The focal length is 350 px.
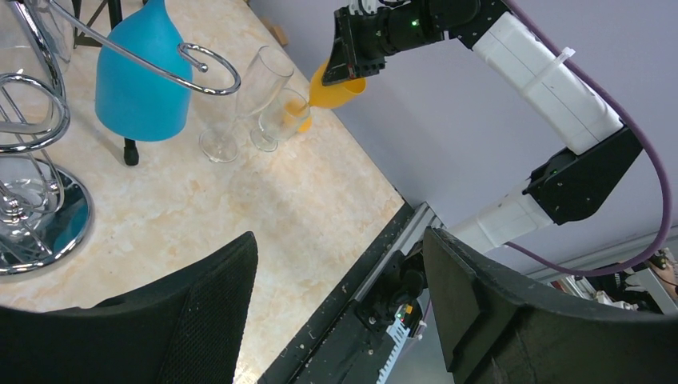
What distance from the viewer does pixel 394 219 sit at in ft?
2.667

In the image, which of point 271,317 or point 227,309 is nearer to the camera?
point 227,309

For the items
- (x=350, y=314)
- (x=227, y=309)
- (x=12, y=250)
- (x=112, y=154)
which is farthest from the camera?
(x=350, y=314)

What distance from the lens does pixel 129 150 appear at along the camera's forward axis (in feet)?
1.560

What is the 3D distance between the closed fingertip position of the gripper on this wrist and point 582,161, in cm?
36.4

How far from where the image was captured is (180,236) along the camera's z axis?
0.488m

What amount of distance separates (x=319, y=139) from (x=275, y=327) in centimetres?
41.9

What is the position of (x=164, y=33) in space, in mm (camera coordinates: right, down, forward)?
(-151, -133, 287)

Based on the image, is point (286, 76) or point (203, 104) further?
point (203, 104)

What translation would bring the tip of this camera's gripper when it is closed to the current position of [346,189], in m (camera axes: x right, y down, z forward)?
(0.004, -0.026, 0.607)

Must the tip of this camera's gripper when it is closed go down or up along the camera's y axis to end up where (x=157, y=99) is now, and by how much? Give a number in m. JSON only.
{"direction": "up", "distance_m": 0.103}

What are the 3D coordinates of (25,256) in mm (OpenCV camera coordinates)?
(-336, 68, 360)

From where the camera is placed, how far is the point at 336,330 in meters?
0.569

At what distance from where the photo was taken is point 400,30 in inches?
17.61

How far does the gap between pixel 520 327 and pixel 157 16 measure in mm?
331

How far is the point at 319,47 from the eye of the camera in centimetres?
89.1

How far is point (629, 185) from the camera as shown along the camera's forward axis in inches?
26.57

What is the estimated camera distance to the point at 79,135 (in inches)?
18.39

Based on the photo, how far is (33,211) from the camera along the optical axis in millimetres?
378

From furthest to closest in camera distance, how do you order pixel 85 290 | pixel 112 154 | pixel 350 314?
pixel 350 314
pixel 112 154
pixel 85 290

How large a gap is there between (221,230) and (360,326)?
29.0 centimetres

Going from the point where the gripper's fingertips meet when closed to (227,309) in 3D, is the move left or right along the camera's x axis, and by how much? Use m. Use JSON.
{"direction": "left", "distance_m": 0.036}

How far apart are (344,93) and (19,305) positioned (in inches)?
20.04

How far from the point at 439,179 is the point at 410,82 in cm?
25.1

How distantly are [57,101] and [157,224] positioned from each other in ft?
0.911

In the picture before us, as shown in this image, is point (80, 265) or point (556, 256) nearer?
point (80, 265)

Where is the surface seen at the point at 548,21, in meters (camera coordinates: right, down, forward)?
(0.371, -0.311, 0.623)
